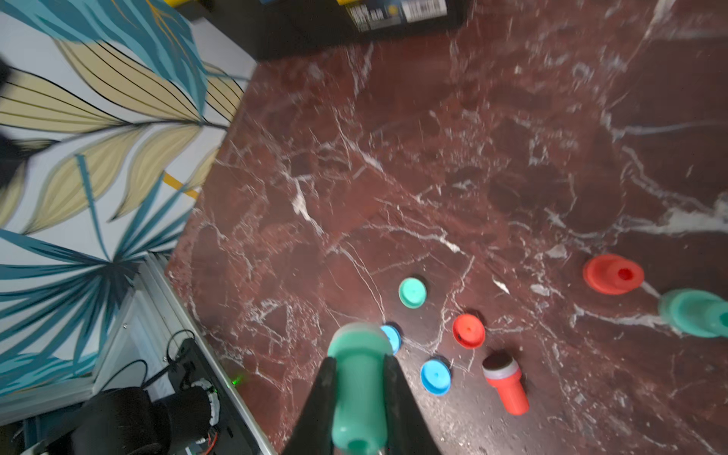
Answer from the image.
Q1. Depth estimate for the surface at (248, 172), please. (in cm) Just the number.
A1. 40.7

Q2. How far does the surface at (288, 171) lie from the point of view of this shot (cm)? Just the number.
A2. 36.5

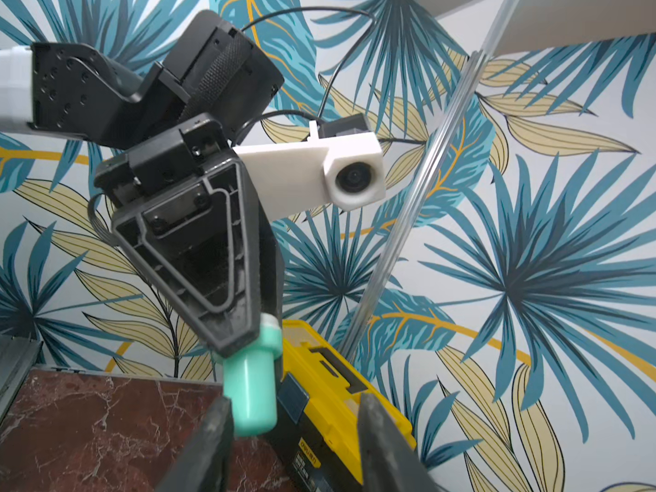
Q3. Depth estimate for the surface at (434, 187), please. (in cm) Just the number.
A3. 85.7

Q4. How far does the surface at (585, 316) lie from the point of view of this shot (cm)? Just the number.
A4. 56.2

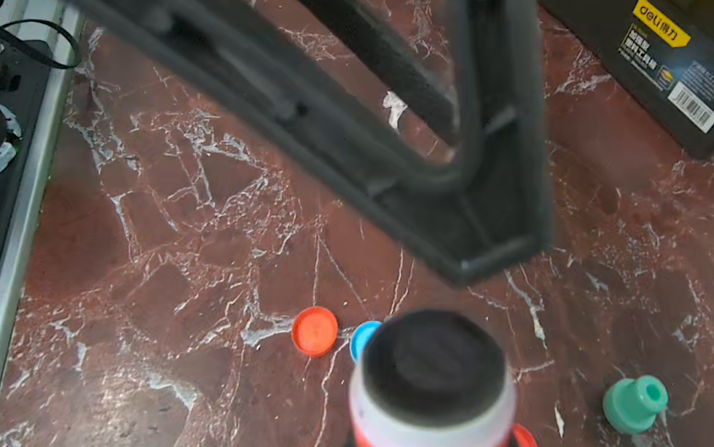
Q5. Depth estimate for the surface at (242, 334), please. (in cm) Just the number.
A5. 31.6

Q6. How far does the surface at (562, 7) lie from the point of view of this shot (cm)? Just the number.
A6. 44.7

